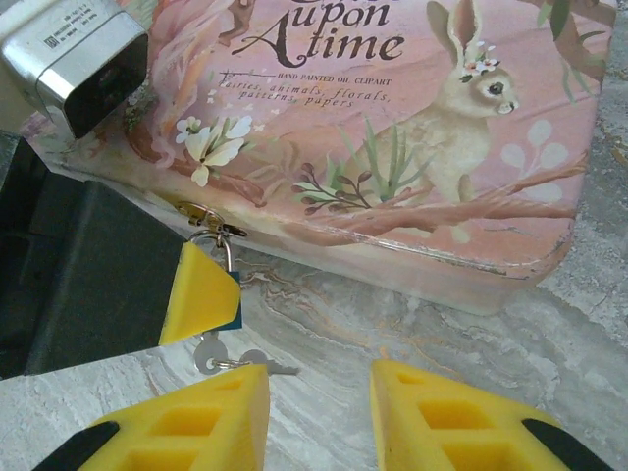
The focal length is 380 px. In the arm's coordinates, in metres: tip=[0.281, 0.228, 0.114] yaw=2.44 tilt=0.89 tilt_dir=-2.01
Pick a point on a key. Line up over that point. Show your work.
Key: pixel (279, 369)
Where the gripper would land: (334, 382)
Gap right in the picture ≈ -0.053 m
Gap up in the picture ≈ 0.010 m
Picture right, in the arm's axes = (cos(yaw), sin(yaw)) = (cos(2.44), sin(2.44)) = (-0.764, 0.645)
Picture up, in the arm's axes = (-sin(yaw), cos(yaw)) = (-0.645, -0.764)
Move = gap right * picture right + gap up * picture up = -0.053 * (-0.764, 0.645) + 0.010 * (-0.645, -0.764) = (0.034, -0.042) m
Target = tip + move = (0.281, 0.228) + (0.034, -0.042) = (0.315, 0.186) m
Length of the move = sqrt(0.034^2 + (-0.042)^2) = 0.054 m
Lined up before moving (within 0.02 m)? 0.054 >= 0.02, so no
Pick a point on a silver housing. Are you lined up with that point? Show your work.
Silver housing: pixel (74, 54)
Where the gripper would land: (334, 382)
Gap right in the picture ≈ -0.071 m
Gap up in the picture ≈ 0.100 m
Picture right, in the arm's axes = (cos(yaw), sin(yaw)) = (cos(2.44), sin(2.44)) = (-0.764, 0.645)
Picture up, in the arm's axes = (-sin(yaw), cos(yaw)) = (-0.645, -0.764)
Move = gap right * picture right + gap up * picture up = -0.071 * (-0.764, 0.645) + 0.100 * (-0.645, -0.764) = (-0.010, -0.122) m
Target = tip + move = (0.281, 0.228) + (-0.010, -0.122) = (0.271, 0.106) m
Length of the move = sqrt((-0.010)^2 + (-0.122)^2) = 0.122 m
Lined up (within 0.02 m)? 0.122 >= 0.02, so no
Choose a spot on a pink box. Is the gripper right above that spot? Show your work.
Pink box: pixel (412, 128)
Where the gripper would land: (334, 382)
Gap right in the picture ≈ 0.030 m
Gap up in the picture ≈ 0.076 m
Picture right, in the arm's axes = (cos(yaw), sin(yaw)) = (cos(2.44), sin(2.44)) = (-0.764, 0.645)
Picture up, in the arm's axes = (-sin(yaw), cos(yaw)) = (-0.645, -0.764)
Move = gap right * picture right + gap up * picture up = 0.030 * (-0.764, 0.645) + 0.076 * (-0.645, -0.764) = (-0.072, -0.039) m
Target = tip + move = (0.281, 0.228) + (-0.072, -0.039) = (0.209, 0.189) m
Length of the move = sqrt((-0.072)^2 + (-0.039)^2) = 0.082 m
Lined up (within 0.02 m)? 0.082 >= 0.02, so no
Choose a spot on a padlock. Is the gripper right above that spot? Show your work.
Padlock: pixel (236, 323)
Where the gripper would land: (334, 382)
Gap right in the picture ≈ -0.052 m
Gap up in the picture ≈ 0.026 m
Picture right, in the arm's axes = (cos(yaw), sin(yaw)) = (cos(2.44), sin(2.44)) = (-0.764, 0.645)
Picture up, in the arm's axes = (-sin(yaw), cos(yaw)) = (-0.645, -0.764)
Move = gap right * picture right + gap up * picture up = -0.052 * (-0.764, 0.645) + 0.026 * (-0.645, -0.764) = (0.023, -0.053) m
Target = tip + move = (0.281, 0.228) + (0.023, -0.053) = (0.304, 0.175) m
Length of the move = sqrt(0.023^2 + (-0.053)^2) = 0.058 m
Lined up (within 0.02 m)? 0.058 >= 0.02, so no
